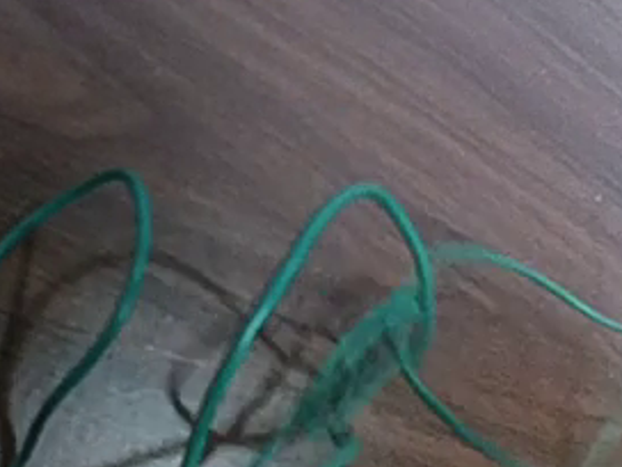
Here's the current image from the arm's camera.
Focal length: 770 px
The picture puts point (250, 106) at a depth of 16cm.
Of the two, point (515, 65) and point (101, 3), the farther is point (515, 65).
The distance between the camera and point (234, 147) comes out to 16cm.
